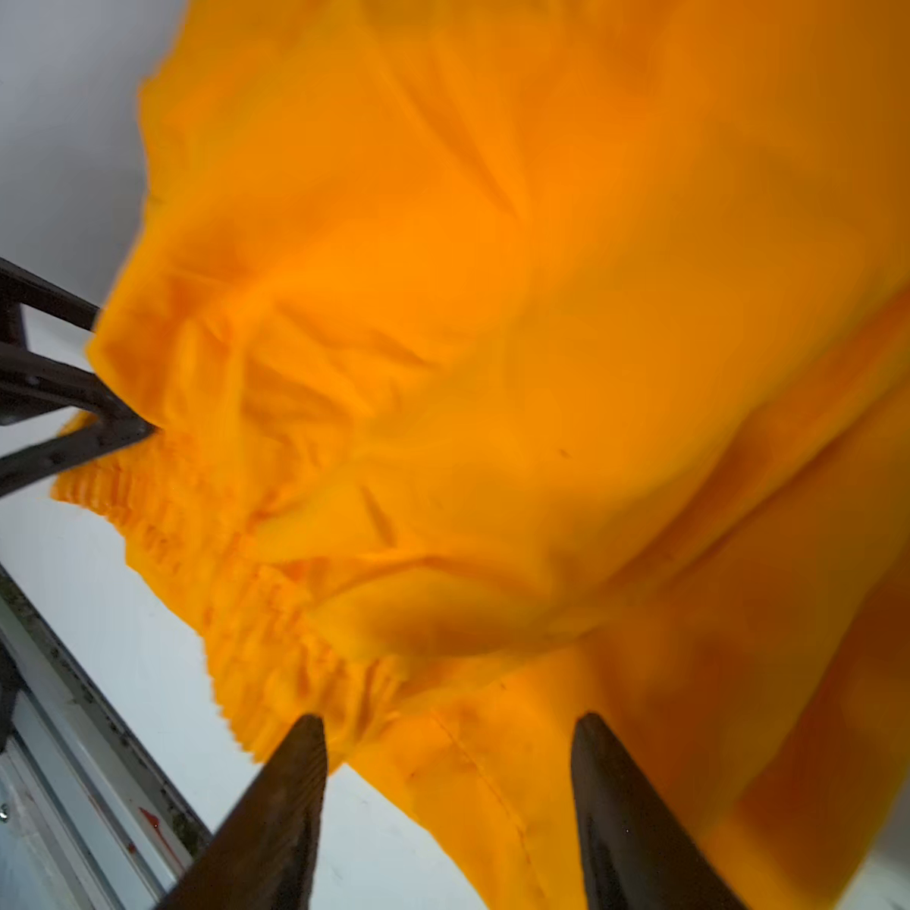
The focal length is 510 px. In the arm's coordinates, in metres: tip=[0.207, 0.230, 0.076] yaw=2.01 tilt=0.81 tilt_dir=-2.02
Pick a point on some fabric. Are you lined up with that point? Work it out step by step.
Fabric: pixel (616, 324)
Going straight down, the gripper lands at: (542, 674)
Offset right in the picture ≈ 0.030 m
Offset up in the picture ≈ 0.073 m
Picture right, in the arm's axes = (cos(yaw), sin(yaw)) = (cos(2.01), sin(2.01)) = (-0.425, 0.905)
Picture up, in the arm's axes = (-sin(yaw), cos(yaw)) = (-0.905, -0.425)
Move = offset right * picture right + offset up * picture up = 0.030 * (-0.425, 0.905) + 0.073 * (-0.905, -0.425) = (-0.079, -0.004) m
Target = tip + move = (0.207, 0.230) + (-0.079, -0.004) = (0.128, 0.226) m
Length of the move = sqrt((-0.079)^2 + (-0.004)^2) = 0.079 m
Lined up (within 0.02 m)? 0.079 >= 0.02, so no
